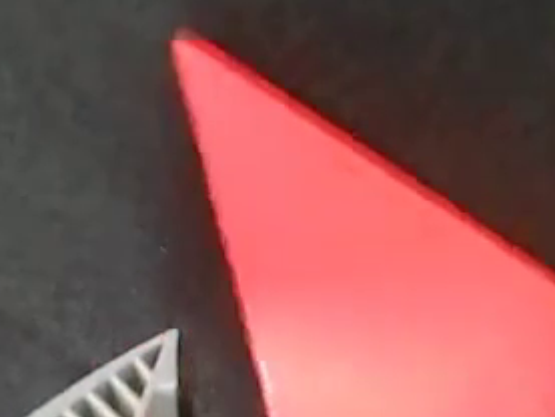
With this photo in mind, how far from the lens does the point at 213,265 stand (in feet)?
0.40

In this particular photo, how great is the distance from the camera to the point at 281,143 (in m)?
0.11

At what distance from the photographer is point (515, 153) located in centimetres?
11.7

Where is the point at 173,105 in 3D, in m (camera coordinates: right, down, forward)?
(-0.013, -0.013, 0.115)

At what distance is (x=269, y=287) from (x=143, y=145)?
2.5 cm

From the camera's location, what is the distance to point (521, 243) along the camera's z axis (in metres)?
0.12

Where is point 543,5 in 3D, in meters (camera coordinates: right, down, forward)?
(0.031, -0.024, 0.110)

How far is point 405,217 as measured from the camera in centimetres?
11.6

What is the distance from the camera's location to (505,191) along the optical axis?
119 millimetres

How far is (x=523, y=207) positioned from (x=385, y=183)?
19 mm

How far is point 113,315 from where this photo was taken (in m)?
0.13

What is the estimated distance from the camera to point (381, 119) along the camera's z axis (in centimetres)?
11.6

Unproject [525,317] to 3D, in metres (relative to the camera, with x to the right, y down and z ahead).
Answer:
(0.032, 0.014, 0.120)

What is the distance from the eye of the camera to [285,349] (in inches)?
4.77

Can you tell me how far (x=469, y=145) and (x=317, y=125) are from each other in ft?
0.07

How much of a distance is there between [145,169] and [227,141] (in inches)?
0.51

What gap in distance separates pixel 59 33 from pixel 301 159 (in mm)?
34
